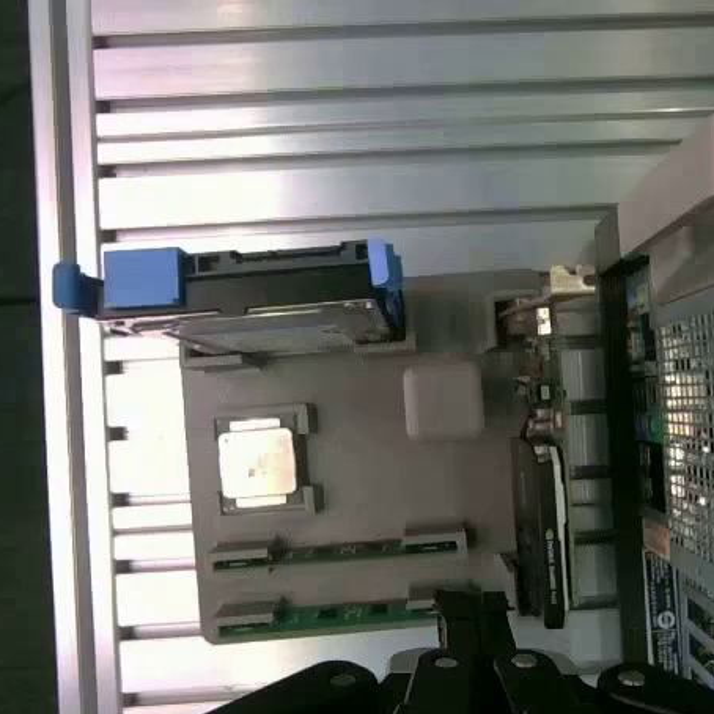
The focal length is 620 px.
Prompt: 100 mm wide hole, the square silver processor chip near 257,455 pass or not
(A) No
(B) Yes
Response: B

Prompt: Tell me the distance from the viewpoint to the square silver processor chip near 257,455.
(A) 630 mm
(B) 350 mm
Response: B

